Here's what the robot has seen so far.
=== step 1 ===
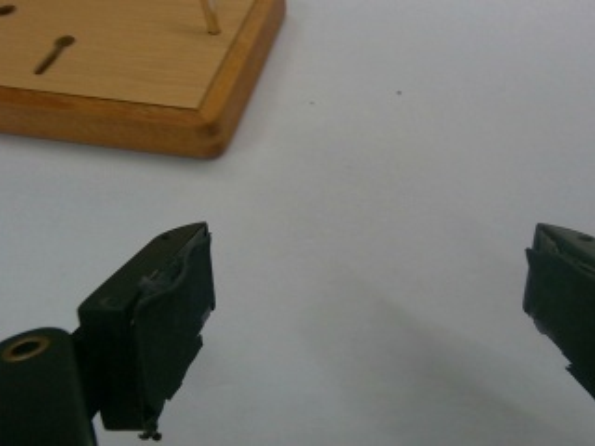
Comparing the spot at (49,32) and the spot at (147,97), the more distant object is the spot at (49,32).
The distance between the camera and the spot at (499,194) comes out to 16 cm.
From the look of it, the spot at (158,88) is 18 cm from the camera.
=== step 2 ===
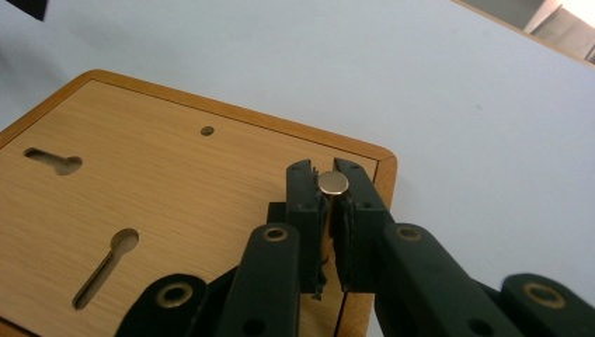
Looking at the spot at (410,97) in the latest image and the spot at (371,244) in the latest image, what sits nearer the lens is the spot at (371,244) in the latest image.
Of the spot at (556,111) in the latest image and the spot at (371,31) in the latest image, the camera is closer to the spot at (556,111) in the latest image.
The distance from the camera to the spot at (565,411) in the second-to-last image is 12 cm.
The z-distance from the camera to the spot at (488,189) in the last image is 17 cm.
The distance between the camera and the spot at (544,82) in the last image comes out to 24 cm.
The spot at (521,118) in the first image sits 18 cm from the camera.
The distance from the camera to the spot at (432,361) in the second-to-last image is 13 cm.
